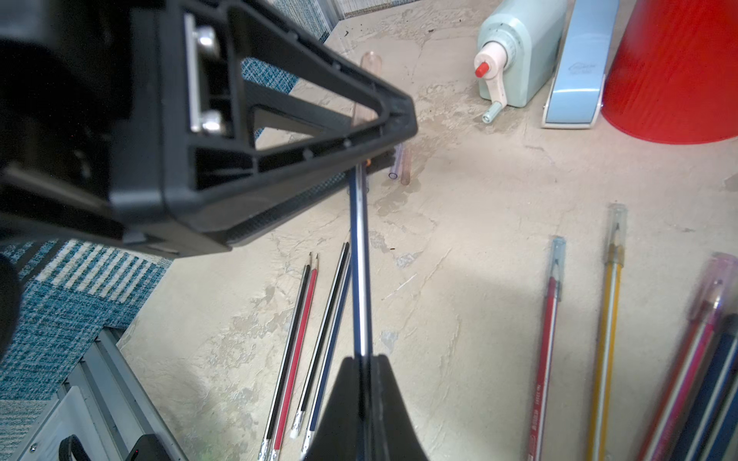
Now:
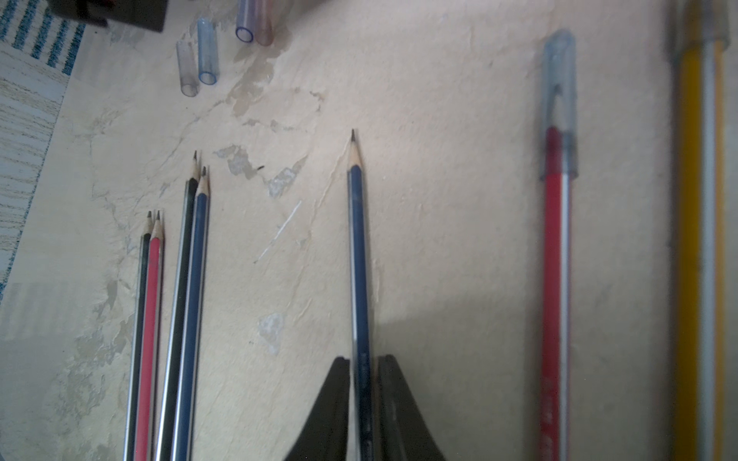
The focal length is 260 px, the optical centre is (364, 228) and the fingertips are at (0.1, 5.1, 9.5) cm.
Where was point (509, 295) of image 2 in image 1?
[525, 347]
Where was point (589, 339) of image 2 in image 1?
[559, 374]
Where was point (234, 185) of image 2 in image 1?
[373, 253]
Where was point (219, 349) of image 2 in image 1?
[351, 343]
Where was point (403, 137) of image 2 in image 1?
[479, 258]
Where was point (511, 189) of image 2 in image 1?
[531, 298]
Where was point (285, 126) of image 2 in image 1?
[411, 231]
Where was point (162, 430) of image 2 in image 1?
[307, 384]
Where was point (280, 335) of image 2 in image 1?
[394, 343]
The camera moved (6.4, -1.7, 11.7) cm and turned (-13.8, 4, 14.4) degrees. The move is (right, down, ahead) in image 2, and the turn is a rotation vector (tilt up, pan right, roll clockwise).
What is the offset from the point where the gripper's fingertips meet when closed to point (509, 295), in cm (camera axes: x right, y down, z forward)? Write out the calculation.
Same point in image 1: (525, 347)
Lens distortion: small, but non-square pixels can throw off triangulation
Estimated depth ≈ 8.6 cm
Right of the camera = (x - centre x) · depth / focal length = (509 - 364) · 8.6 / 260 = 4.8 cm
Down from the camera = (y - centre y) · depth / focal length = (295 - 228) · 8.6 / 260 = 2.2 cm
From the fingertips = (right, down, depth) - fingertips = (4.8, 2.2, 8.6) - (0.1, 5.1, 9.5) = (4.7, -2.9, -0.9) cm
Between the fingers? no
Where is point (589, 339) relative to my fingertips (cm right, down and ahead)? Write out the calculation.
Same point in image 1: (559, 374)
Lens distortion: small, but non-square pixels can throw off triangulation
Estimated depth ≈ 7.5 cm
Right of the camera ≈ 6.5 cm
Down from the camera ≈ 3.0 cm
From the fingertips = (right, down, depth) - fingertips = (6.5, 3.0, 7.5) - (0.1, 5.1, 9.5) = (6.4, -2.1, -2.0) cm
Between the fingers? no
